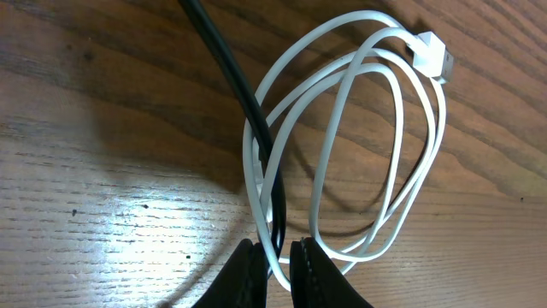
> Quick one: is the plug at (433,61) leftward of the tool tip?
no
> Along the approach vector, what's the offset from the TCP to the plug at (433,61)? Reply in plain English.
The forward offset of the plug at (433,61) from the gripper's fingertips along the gripper's axis is 47 millimetres.
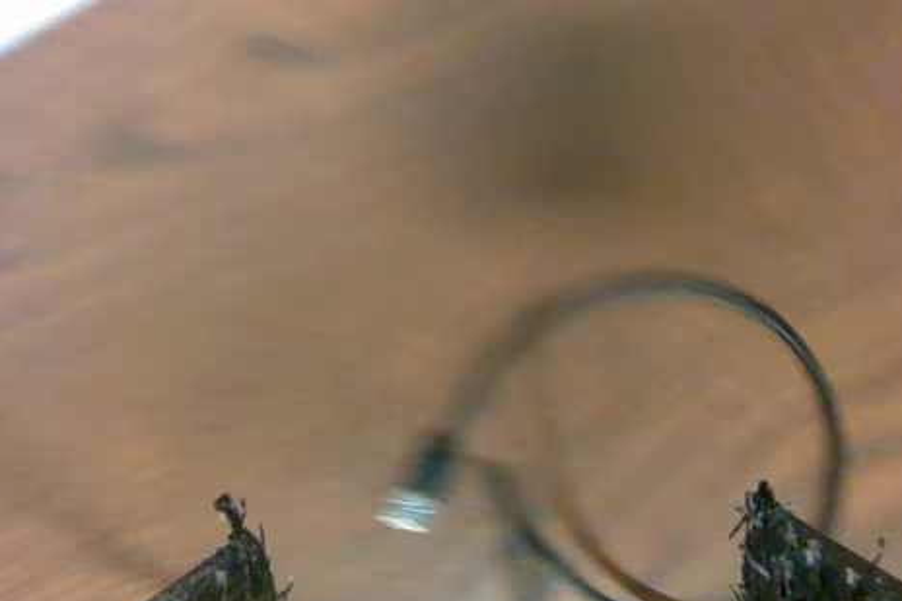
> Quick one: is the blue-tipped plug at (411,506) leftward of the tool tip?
yes
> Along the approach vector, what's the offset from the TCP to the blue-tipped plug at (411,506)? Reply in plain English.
The forward offset of the blue-tipped plug at (411,506) from the gripper's fingertips along the gripper's axis is 121 millimetres.
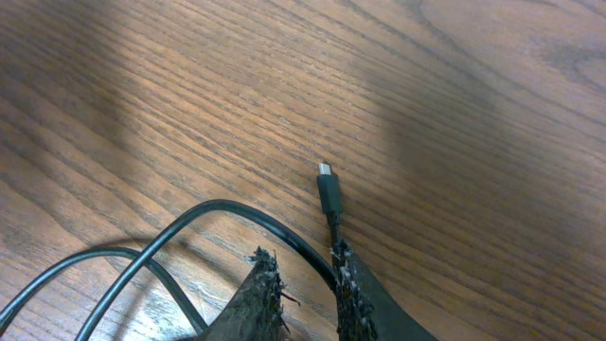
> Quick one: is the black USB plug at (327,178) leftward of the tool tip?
no
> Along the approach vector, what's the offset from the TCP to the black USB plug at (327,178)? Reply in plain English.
The forward offset of the black USB plug at (327,178) from the gripper's fingertips along the gripper's axis is 79 millimetres.
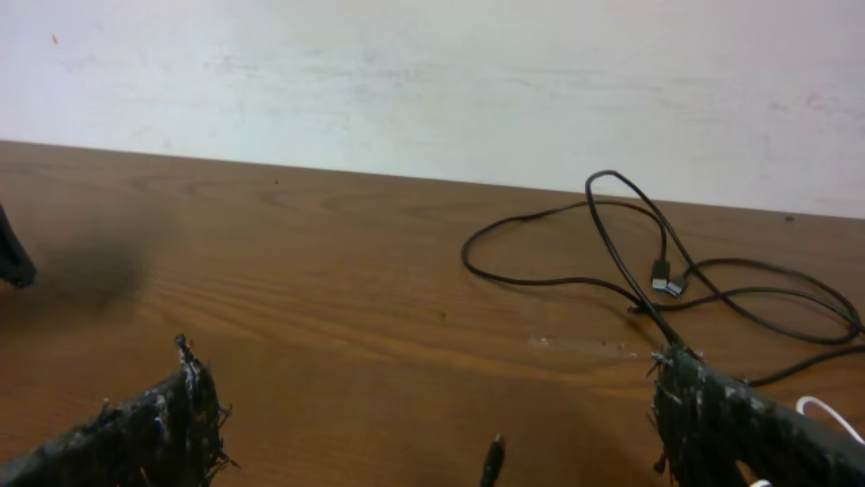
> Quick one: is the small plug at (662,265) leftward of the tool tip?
no
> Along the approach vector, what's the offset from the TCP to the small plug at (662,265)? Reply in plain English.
The forward offset of the small plug at (662,265) from the gripper's fingertips along the gripper's axis is 324 millimetres.
